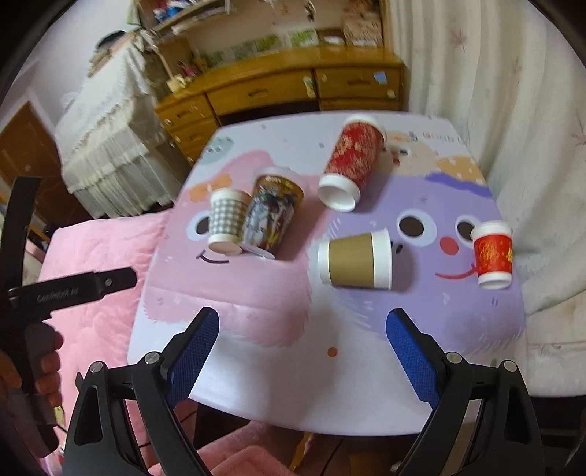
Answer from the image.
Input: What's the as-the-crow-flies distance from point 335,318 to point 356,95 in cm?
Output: 88 cm
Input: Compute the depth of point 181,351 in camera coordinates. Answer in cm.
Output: 8 cm
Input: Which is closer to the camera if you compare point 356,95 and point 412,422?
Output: point 412,422
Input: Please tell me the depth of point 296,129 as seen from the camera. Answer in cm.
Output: 50 cm
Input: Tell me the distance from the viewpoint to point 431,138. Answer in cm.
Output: 41 cm
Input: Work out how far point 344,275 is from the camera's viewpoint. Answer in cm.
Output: 25 cm
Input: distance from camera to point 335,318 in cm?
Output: 28 cm
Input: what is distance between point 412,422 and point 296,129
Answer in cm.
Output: 62 cm
